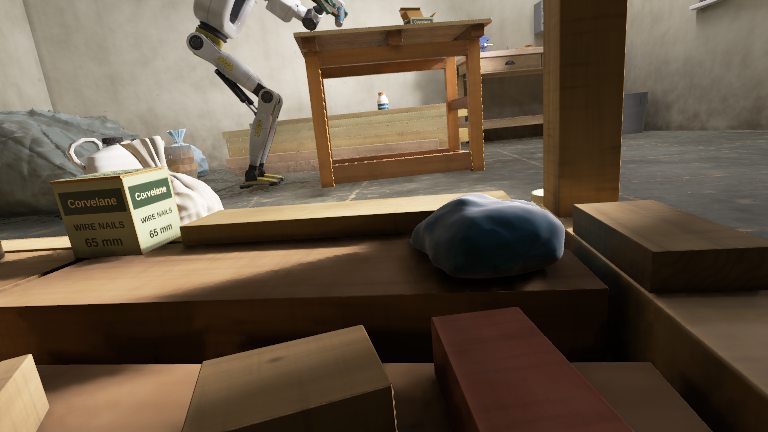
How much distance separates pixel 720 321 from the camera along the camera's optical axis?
0.947ft

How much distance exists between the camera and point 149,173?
664 millimetres

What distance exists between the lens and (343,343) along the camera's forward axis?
28.1cm

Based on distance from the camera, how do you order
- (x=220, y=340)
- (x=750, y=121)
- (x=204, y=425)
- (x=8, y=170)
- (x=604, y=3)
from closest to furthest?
(x=204, y=425), (x=220, y=340), (x=604, y=3), (x=8, y=170), (x=750, y=121)

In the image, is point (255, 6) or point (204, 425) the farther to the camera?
point (255, 6)

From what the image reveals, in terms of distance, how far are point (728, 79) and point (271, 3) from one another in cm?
335.9

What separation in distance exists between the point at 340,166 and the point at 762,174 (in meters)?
1.62

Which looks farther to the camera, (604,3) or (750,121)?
(750,121)

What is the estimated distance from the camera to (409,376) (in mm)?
307

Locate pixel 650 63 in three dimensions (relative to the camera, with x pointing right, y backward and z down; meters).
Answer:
(2.489, -3.568, -1.424)

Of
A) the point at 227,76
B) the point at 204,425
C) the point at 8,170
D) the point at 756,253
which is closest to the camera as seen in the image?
the point at 204,425

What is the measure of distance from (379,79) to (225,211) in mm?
3733

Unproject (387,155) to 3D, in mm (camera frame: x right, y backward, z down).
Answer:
(22, -2347, -372)

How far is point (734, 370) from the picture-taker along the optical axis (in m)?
0.24

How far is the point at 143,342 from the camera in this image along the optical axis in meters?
0.45

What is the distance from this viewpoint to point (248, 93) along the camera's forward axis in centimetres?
405.3

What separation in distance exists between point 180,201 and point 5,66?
3.75 meters

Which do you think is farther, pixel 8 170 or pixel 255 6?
pixel 255 6

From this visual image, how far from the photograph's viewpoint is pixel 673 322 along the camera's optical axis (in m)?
0.30

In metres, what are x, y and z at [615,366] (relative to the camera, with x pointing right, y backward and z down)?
(0.179, -0.295, 0.116)

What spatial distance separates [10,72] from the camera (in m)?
3.42

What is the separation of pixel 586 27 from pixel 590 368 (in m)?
0.47

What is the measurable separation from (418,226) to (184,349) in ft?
1.03
